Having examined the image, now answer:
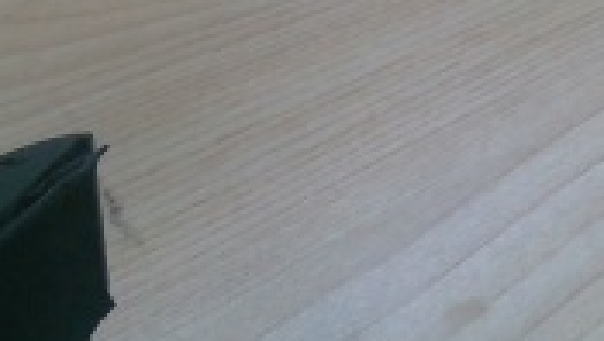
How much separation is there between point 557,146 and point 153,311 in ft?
0.33

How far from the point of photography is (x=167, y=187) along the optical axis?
0.558 ft

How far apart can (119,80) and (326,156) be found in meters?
0.05

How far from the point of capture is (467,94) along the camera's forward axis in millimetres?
184

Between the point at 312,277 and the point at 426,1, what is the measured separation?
0.08m

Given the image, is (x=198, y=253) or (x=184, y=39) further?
(x=184, y=39)

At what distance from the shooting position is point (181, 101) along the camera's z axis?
18.1 centimetres

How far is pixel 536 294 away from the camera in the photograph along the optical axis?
0.16 meters

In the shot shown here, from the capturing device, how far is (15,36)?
0.618 feet

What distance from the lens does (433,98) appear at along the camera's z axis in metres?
0.18

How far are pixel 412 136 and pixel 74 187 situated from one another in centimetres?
10.7

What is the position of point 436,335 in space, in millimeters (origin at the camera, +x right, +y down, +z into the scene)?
(28, 34, 156)

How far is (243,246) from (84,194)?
0.08 m

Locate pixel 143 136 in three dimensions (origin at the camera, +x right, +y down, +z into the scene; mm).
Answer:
(-37, -8, 176)

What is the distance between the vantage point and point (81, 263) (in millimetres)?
86

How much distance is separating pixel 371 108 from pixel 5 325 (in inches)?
4.77

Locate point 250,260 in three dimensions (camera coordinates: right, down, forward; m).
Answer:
(-0.011, 0.019, 0.162)

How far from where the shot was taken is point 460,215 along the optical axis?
0.553ft

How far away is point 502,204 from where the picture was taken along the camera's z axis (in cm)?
17.0
